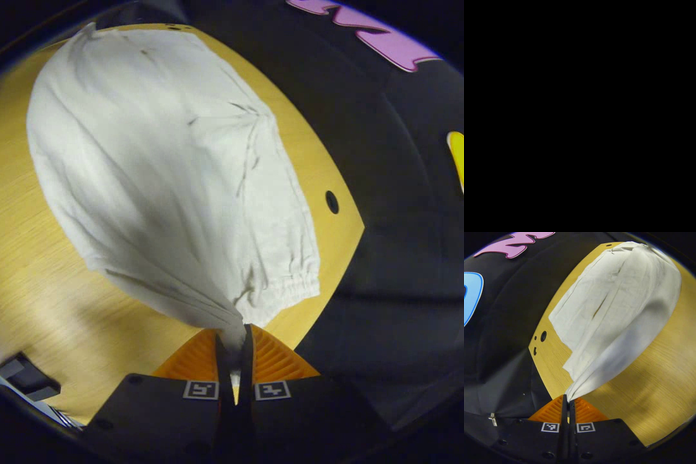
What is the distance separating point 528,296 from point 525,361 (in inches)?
16.91

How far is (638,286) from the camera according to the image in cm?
17.8

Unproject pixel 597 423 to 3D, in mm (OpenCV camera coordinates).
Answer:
(17, 74, 65)

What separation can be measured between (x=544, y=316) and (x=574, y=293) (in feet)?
0.746

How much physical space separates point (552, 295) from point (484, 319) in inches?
14.62

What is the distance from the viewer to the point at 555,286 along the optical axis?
0.444 metres

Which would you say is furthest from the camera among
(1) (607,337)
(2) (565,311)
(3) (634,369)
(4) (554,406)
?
(2) (565,311)

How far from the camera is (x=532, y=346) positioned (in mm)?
532

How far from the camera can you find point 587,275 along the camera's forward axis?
12.74 inches

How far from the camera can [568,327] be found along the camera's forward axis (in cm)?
34.3

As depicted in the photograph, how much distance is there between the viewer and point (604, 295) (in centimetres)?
25.8

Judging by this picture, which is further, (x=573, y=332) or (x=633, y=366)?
(x=573, y=332)

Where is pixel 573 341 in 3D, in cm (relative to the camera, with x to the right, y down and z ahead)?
(-2.1, -2.3, 31.7)

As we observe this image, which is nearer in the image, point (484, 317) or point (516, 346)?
point (484, 317)

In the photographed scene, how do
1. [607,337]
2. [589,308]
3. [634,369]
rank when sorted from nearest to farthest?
1. [634,369]
2. [607,337]
3. [589,308]

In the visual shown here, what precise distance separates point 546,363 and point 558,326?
17.6 centimetres

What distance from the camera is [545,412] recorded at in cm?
8.6

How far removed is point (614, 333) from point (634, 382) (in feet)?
0.393

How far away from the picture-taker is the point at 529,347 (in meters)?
0.563

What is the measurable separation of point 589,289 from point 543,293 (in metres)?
0.261

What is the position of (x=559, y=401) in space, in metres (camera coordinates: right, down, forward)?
(-0.025, 0.080, 0.115)

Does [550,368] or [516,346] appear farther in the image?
[516,346]

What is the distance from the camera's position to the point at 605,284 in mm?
260
